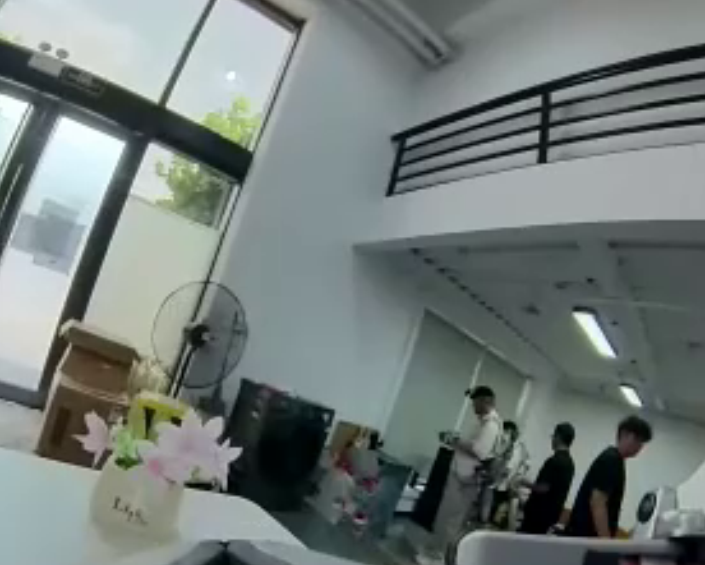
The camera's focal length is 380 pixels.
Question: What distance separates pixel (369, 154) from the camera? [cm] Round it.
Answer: About 404 centimeters.

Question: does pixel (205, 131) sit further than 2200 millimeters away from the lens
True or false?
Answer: True.

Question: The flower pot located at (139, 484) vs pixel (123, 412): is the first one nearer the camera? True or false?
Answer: True.

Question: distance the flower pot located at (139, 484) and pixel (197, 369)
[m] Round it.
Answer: About 2.72 meters.

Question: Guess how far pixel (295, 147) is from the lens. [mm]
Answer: About 3489 millimeters.

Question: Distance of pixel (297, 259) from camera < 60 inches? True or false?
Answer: False.

